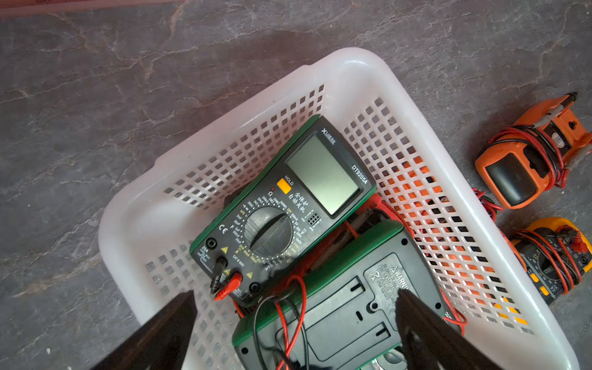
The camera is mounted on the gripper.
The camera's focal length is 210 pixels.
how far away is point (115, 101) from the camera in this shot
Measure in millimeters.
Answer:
254
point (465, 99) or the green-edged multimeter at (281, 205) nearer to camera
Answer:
green-edged multimeter at (281, 205)
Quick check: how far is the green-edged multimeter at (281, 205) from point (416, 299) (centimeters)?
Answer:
11.9
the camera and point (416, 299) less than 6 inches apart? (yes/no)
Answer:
yes
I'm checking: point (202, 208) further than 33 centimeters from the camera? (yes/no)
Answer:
no
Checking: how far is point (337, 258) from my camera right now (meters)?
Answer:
0.176
